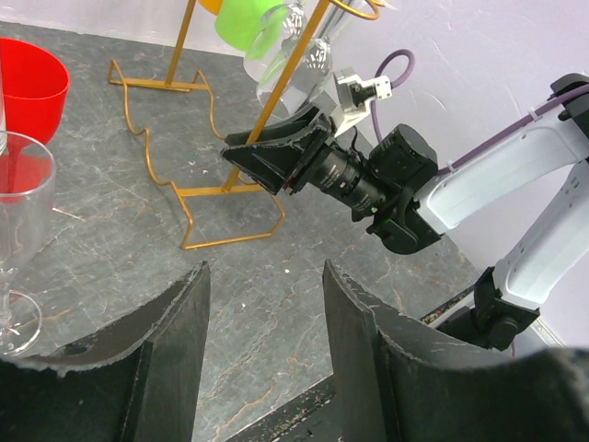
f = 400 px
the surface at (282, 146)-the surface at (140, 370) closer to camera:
The surface at (140, 370)
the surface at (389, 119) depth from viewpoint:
0.994 m
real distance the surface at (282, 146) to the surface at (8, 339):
0.329 m
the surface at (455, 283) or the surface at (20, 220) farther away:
The surface at (455, 283)
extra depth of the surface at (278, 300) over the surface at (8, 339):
0.188 m
